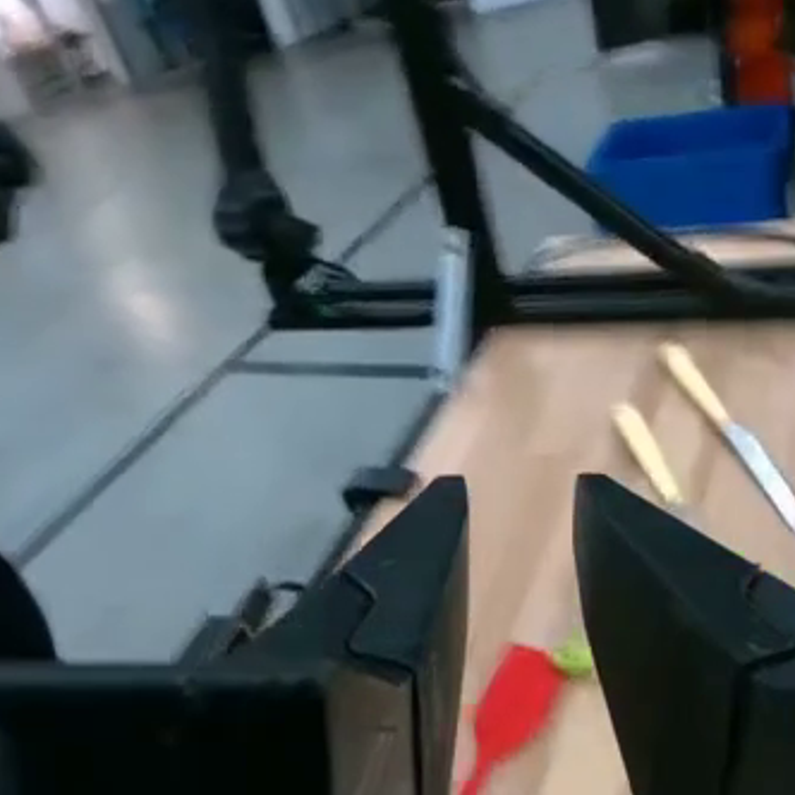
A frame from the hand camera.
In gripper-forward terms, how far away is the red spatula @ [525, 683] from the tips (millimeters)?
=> 243 millimeters.
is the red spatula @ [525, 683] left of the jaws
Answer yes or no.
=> No.
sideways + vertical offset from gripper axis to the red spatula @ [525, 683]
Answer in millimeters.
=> Right: 35 millimeters; down: 250 millimeters.
